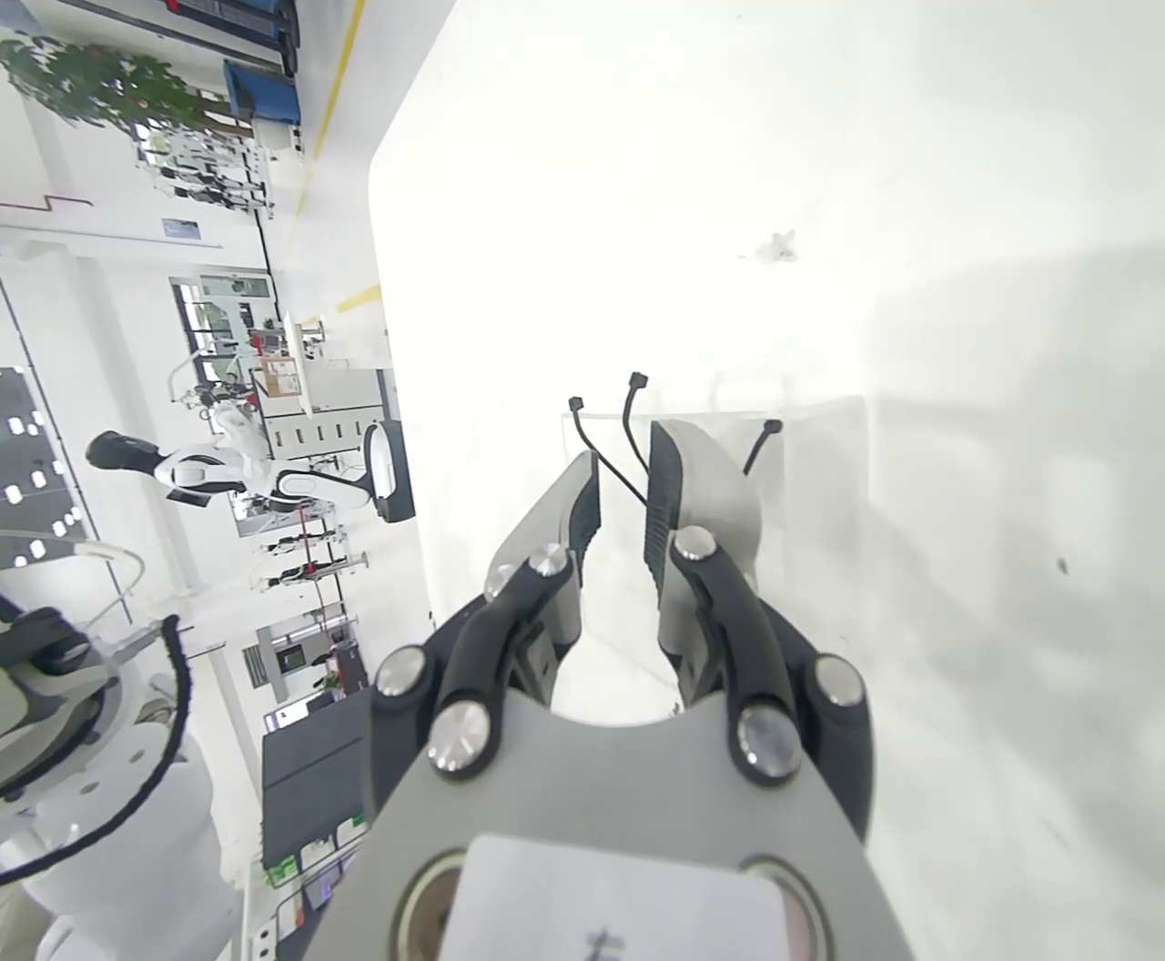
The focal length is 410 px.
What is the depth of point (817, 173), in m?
0.114
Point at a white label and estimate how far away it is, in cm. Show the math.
Location: (528, 899)
Endpoints: (456, 898), (781, 898)
Apparent span = 781 - 456 = 325 px
Physical span ≈ 3.6 cm
Distance from the camera = focal length · physical span / apparent span = 410 · 3.6 / 325 = 4.5 cm
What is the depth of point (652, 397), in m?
0.177
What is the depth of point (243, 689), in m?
4.923
